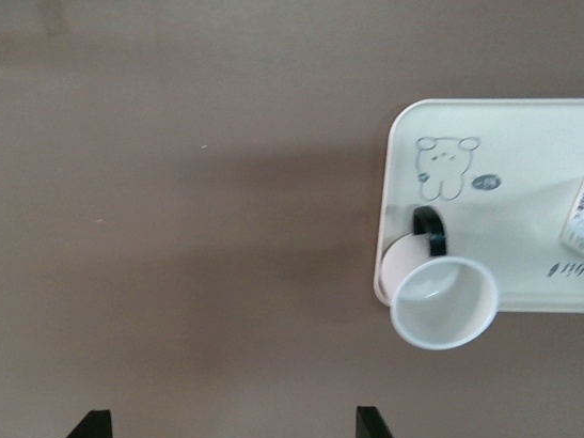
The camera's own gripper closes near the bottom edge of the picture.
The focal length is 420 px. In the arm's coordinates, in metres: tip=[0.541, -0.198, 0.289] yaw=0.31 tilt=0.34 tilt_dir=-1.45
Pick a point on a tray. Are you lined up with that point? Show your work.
Tray: at (515, 151)
Spot straight below the gripper: (271, 203)
Gap right in the picture ≈ 0.236 m
Gap up in the picture ≈ 0.052 m
Picture right, in the arm's axes = (cos(yaw), sin(yaw)) = (cos(0.31), sin(0.31)) = (0.952, 0.305)
Picture up, in the arm's axes = (-sin(yaw), cos(yaw)) = (-0.305, 0.952)
Move = gap right × picture right + gap up × picture up = 0.236 × (0.952, 0.305) + 0.052 × (-0.305, 0.952) = (0.209, 0.121) m
Goal = tip + move = (0.541, -0.198) + (0.209, 0.121) = (0.750, -0.077) m
Length of the move = √(0.209² + 0.121²) = 0.241 m
Lined up (within 0.02 m)? 0.241 ≥ 0.02, so no
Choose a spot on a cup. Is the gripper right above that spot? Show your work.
Cup: at (443, 304)
Spot straight below the gripper: (271, 203)
Gap right in the picture ≈ 0.186 m
Gap up in the picture ≈ -0.106 m
Picture right, in the arm's axes = (cos(yaw), sin(yaw)) = (cos(0.31), sin(0.31)) = (0.952, 0.305)
Picture up, in the arm's axes = (-sin(yaw), cos(yaw)) = (-0.305, 0.952)
Move = gap right × picture right + gap up × picture up = 0.186 × (0.952, 0.305) + (-0.106) × (-0.305, 0.952) = (0.209, -0.044) m
Goal = tip + move = (0.541, -0.198) + (0.209, -0.044) = (0.750, -0.242) m
Length of the move = √(0.209² + (-0.044)²) = 0.214 m
Lined up (within 0.02 m)? 0.214 ≥ 0.02, so no
